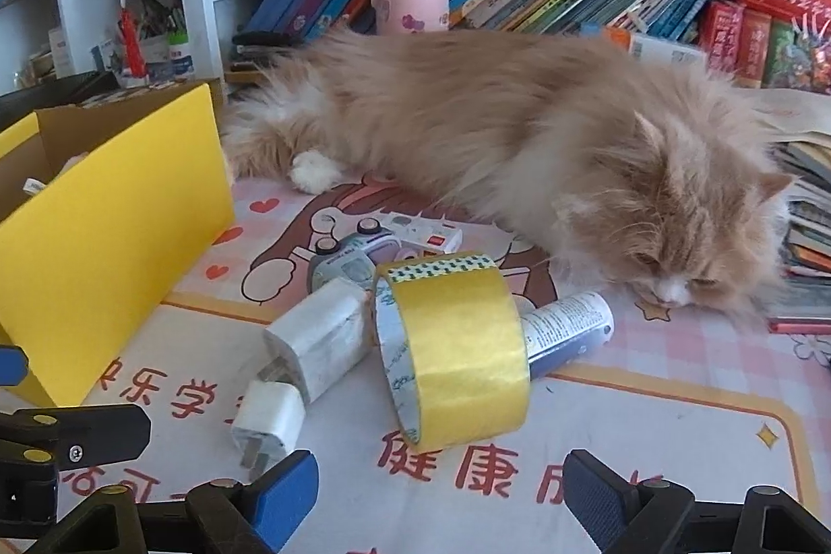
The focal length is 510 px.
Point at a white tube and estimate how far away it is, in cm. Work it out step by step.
Location: (568, 329)
Edge pixels: (554, 302), (576, 358)
Size in pixels = sqrt((576 - 554)^2 + (358 - 302)^2) = 60 px
Actual size ≈ 3.1 cm
Depth = focal length * actual size / size in pixels = 510 * 3.1 / 60 = 26.4 cm
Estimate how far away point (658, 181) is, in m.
0.25
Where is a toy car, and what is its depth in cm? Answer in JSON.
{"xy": [349, 261], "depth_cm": 26.7}
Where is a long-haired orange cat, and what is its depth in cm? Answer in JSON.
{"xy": [524, 140], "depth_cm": 34.4}
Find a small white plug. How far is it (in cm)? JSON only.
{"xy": [268, 420], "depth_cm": 20.7}
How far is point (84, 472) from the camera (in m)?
0.21
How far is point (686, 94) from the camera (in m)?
0.28
